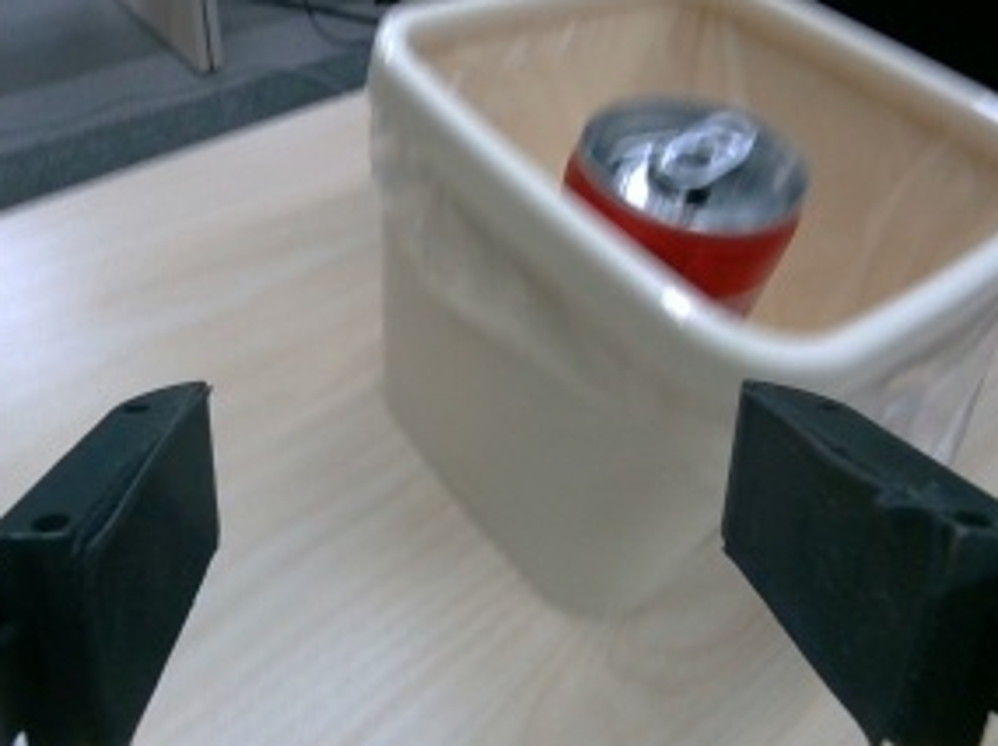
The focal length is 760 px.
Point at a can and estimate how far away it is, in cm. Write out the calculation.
Pixel: (688, 173)
Edges: (604, 111), (786, 248)
Span in pixels = √((786 - 604)² + (248 - 111)²) = 228 px
Actual span ≈ 5.5 cm
Depth = focal length × actual span / span in pixels = 760 × 5.5 / 228 = 18.3 cm
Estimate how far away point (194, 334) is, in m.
0.336
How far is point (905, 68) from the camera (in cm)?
23.8
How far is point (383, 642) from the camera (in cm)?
25.6
